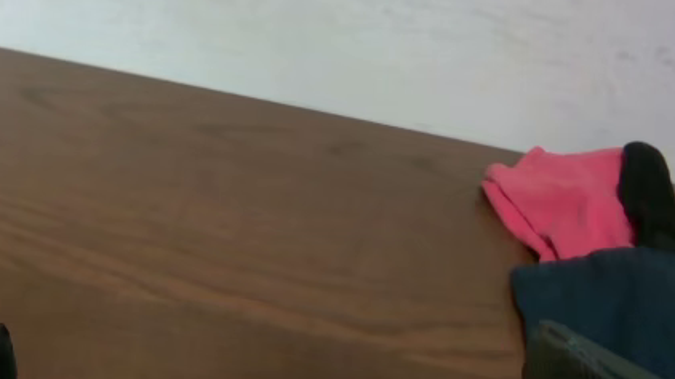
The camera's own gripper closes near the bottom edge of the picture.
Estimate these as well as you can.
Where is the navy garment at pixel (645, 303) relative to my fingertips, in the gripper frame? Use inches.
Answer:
right by 9.3 inches, then down by 5.3 inches, then forward by 7.4 inches
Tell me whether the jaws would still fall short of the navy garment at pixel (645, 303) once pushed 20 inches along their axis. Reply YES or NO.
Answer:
NO
